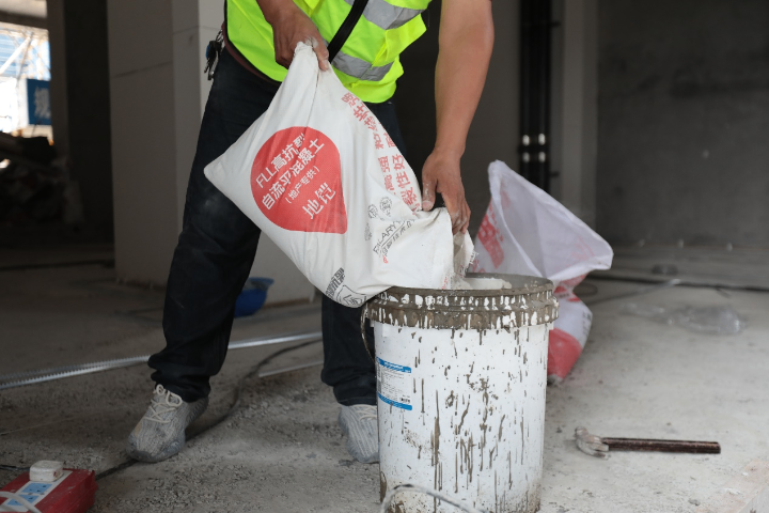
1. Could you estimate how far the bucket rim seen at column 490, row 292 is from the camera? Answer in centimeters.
179.8
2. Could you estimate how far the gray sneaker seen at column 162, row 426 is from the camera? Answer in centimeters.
218.1
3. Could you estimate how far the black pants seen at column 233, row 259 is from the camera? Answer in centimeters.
226.3
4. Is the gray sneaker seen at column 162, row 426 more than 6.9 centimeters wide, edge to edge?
Yes.
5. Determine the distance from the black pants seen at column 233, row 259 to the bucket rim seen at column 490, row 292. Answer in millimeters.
734
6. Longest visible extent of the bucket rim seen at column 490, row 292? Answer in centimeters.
34.0
